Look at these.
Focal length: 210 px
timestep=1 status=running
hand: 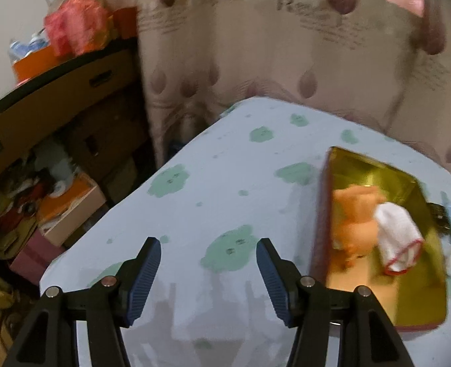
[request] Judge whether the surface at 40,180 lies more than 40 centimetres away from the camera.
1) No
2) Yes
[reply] 2
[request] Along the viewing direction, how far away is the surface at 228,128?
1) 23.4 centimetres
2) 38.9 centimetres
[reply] 2
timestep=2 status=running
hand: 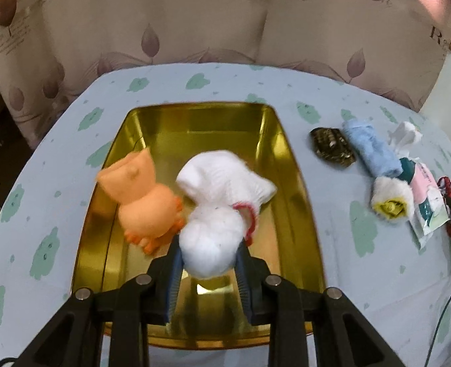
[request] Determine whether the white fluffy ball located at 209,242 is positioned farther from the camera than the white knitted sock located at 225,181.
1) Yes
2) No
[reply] 2
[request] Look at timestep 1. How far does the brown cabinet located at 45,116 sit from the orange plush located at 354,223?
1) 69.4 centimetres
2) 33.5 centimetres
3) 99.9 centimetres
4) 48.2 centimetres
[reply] 1
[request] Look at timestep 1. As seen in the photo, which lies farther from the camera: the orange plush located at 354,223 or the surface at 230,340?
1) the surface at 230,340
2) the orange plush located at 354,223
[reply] 2
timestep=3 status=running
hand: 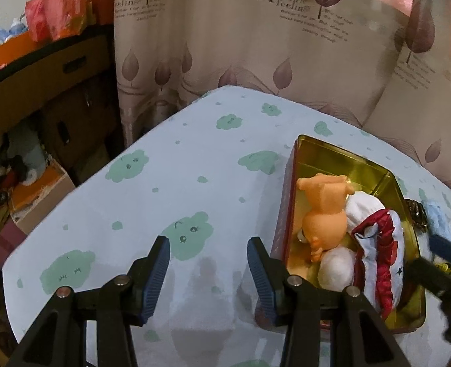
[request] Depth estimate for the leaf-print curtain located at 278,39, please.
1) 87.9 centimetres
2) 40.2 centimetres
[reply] 2
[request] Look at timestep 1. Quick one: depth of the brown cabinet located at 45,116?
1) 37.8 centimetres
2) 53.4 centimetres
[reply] 1
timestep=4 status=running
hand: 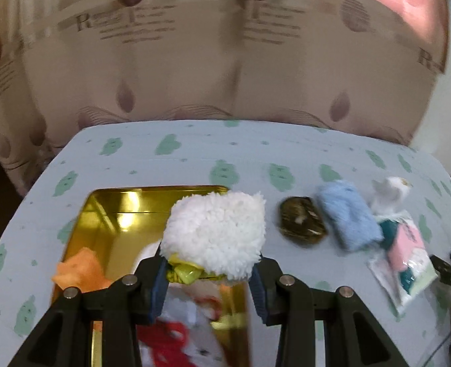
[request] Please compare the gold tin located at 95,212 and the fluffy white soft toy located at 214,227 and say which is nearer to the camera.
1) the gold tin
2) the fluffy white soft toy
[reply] 2
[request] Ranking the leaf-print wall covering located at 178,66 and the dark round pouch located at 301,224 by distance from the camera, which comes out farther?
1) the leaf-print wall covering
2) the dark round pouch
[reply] 1
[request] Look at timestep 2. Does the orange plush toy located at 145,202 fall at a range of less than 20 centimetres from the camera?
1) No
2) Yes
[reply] 2
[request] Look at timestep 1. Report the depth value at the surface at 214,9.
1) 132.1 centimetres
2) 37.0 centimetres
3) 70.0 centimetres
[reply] 2
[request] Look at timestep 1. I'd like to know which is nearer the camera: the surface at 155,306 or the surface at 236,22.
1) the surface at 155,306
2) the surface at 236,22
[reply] 1
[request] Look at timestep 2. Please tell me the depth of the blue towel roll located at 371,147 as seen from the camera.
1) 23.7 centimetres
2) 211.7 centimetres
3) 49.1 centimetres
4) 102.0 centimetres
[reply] 1
